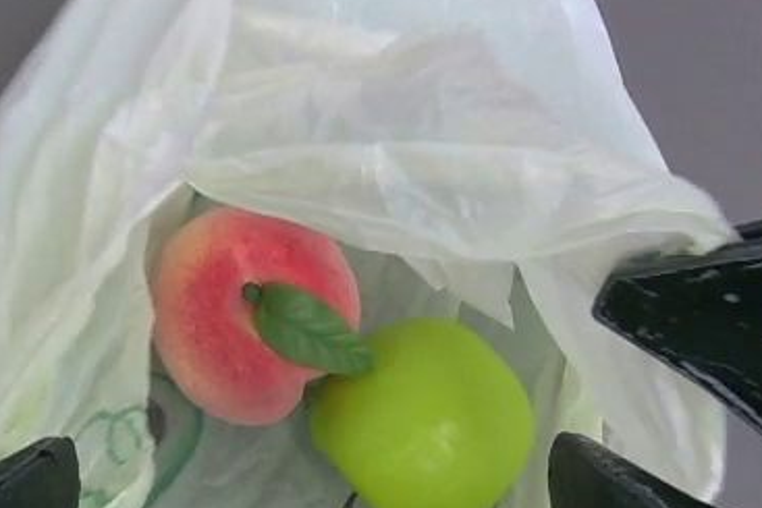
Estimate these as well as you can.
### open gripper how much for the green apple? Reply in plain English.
The green apple: about 6.9 centimetres.

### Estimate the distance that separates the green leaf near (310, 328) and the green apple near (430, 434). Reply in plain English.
Around 5.3 centimetres, point to point.

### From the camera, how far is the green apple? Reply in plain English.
Roughly 26.7 centimetres.

